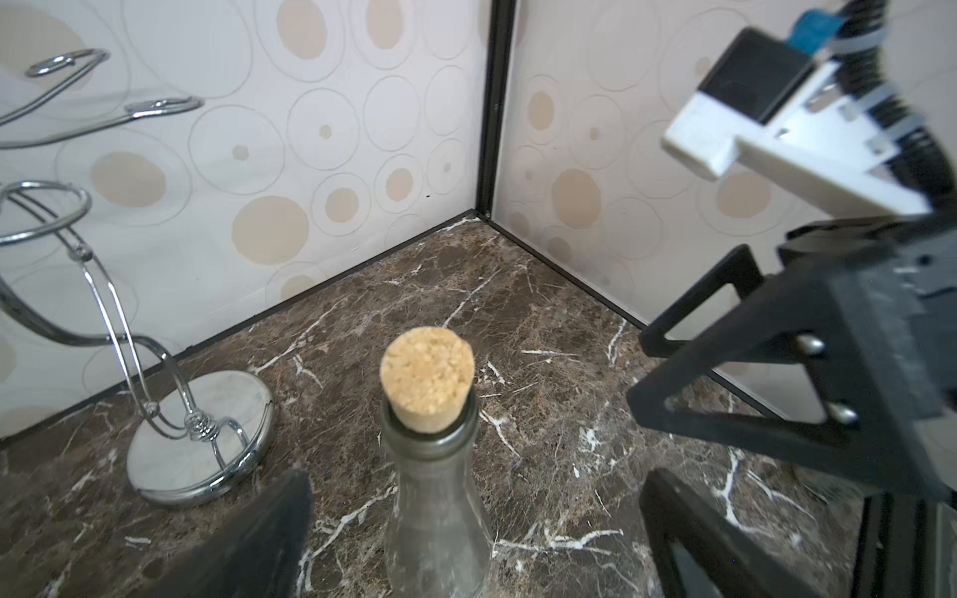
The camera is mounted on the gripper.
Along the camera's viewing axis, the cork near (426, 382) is 3 in out.
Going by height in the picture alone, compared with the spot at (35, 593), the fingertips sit higher.
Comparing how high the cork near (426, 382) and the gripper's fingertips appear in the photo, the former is higher.
